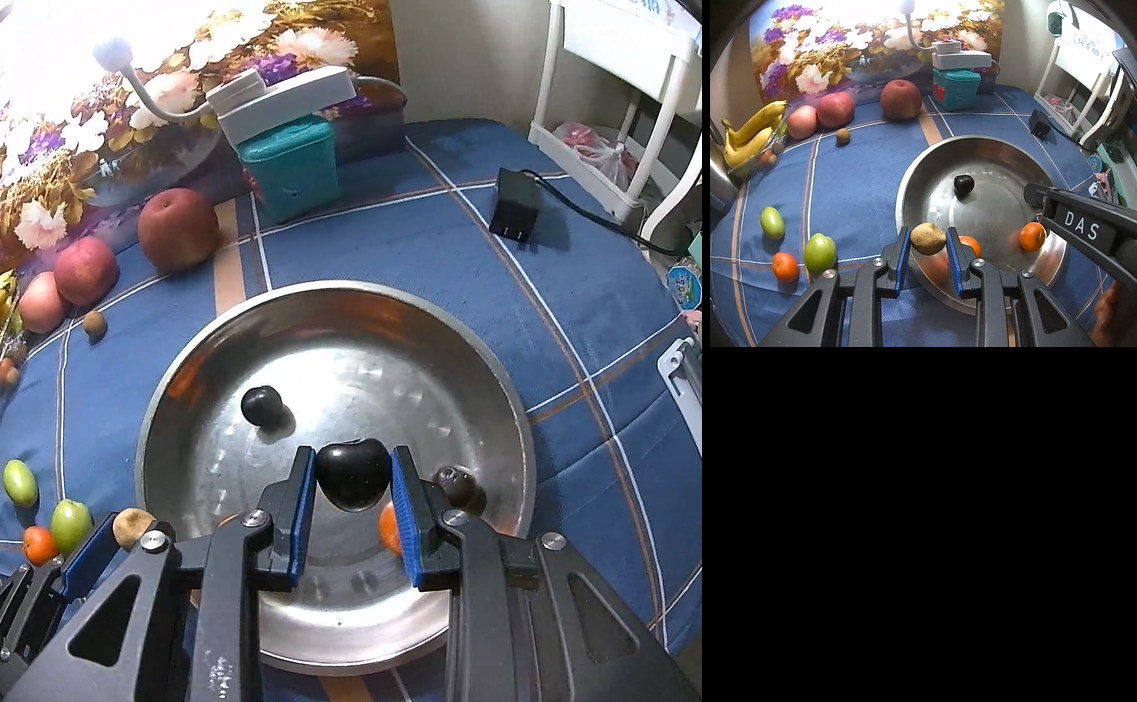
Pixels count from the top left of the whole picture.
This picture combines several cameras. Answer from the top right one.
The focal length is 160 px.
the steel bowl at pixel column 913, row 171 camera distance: 0.18 m.
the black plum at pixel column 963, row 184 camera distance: 0.20 m.
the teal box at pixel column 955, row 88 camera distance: 0.26 m.
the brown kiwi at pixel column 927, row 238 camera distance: 0.11 m.
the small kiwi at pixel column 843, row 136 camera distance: 0.23 m.
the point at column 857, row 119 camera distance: 0.28 m.
